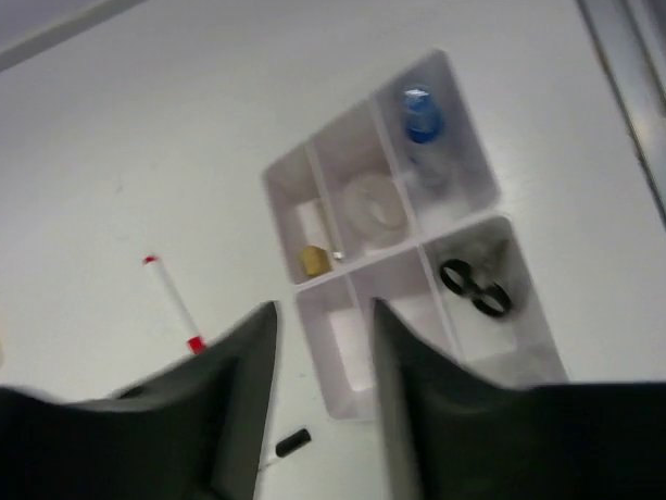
Query: Quick sanity check: the surface at (167, 403) more than 10 centimetres out from the camera?
Result: no
Query: Who's closer to the camera, the surface at (618, 274) or the surface at (25, 140)?
Result: the surface at (618, 274)
Query: what depth is the surface at (448, 96) at
Result: 24.1 centimetres
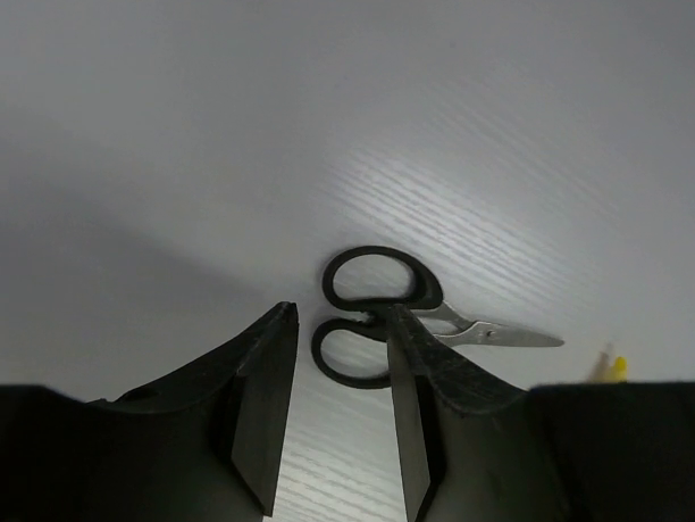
Query: Quick sanity check: the surface at (582, 55) more than 30 centimetres out from the camera?
Result: no
Query: Who's closer to the camera, the surface at (175, 212) or the surface at (669, 295)?
Result: the surface at (175, 212)
Query: what depth is the surface at (409, 223) at
Result: 18.0 centimetres
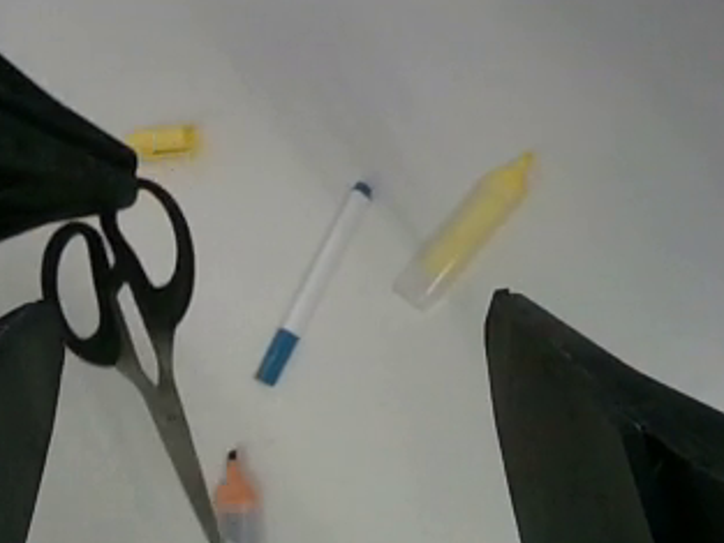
Query: Quick sanity check: the surface at (611, 398) more than 20 centimetres out from the camera?
Result: no
Query: what depth is the surface at (336, 3) at
Result: 55.5 centimetres
